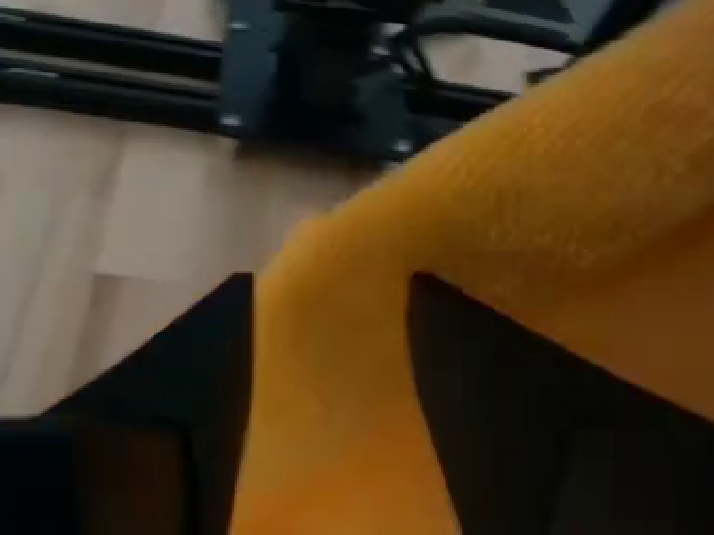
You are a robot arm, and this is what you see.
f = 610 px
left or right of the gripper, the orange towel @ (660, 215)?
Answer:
Right.
